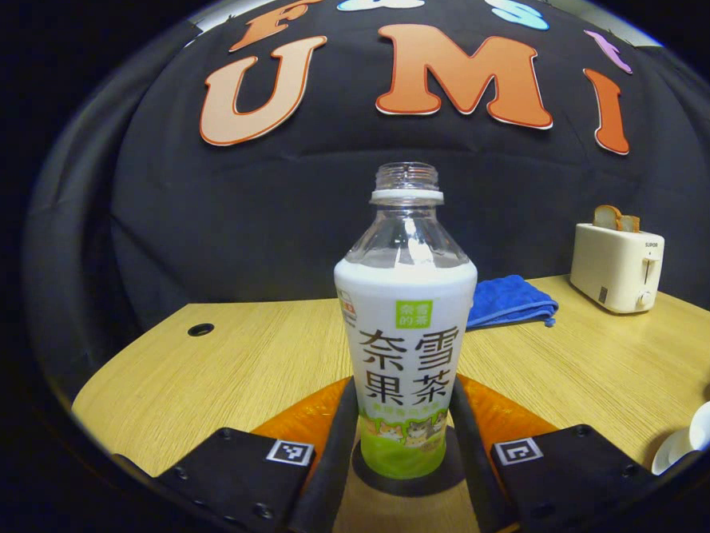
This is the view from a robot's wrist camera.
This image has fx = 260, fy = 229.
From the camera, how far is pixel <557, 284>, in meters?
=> 0.345 m
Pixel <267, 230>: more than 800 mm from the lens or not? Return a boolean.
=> false
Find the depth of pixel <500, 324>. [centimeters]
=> 25.7 cm
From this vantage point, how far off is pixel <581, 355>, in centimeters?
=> 16.1 cm
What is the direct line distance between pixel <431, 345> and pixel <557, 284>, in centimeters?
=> 42.7 cm
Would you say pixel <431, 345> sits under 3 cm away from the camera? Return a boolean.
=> false
